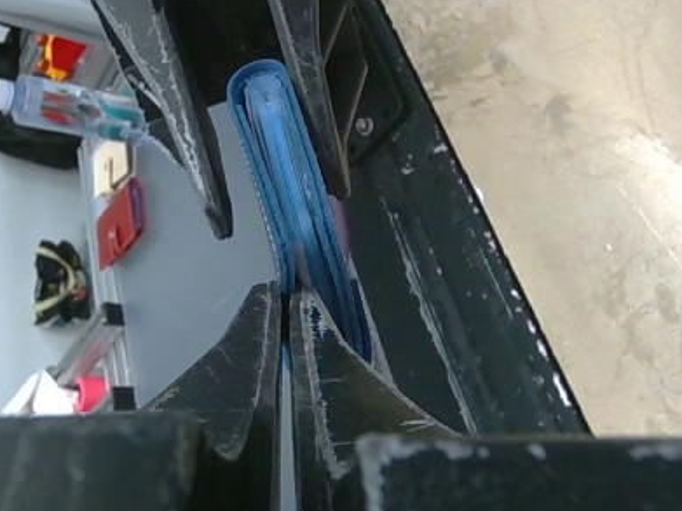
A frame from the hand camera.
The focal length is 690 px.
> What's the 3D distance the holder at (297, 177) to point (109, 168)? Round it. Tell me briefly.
The Euclidean distance from the holder at (297, 177) to point (109, 168) measures 78 centimeters.
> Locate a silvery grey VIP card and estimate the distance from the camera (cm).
No silvery grey VIP card in view, so I can't say.
